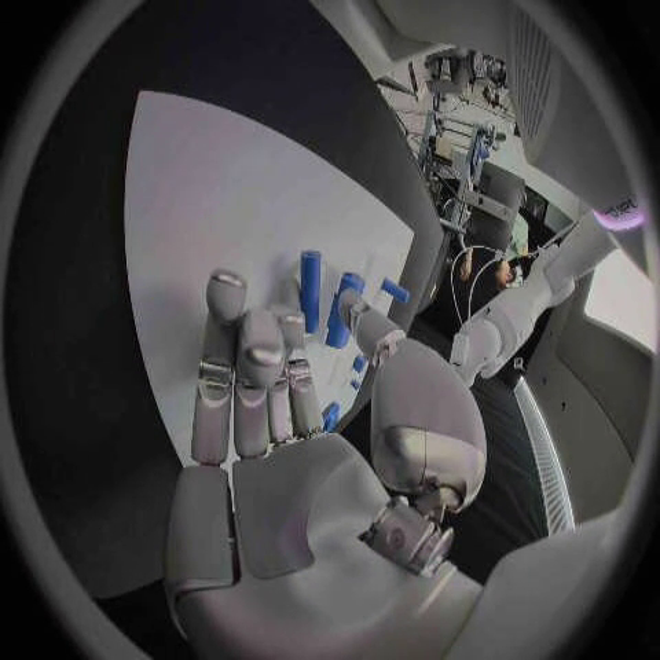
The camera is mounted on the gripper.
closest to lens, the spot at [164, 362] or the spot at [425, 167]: The spot at [164, 362]
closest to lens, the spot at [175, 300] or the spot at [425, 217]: The spot at [175, 300]
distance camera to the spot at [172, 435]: 0.106 meters
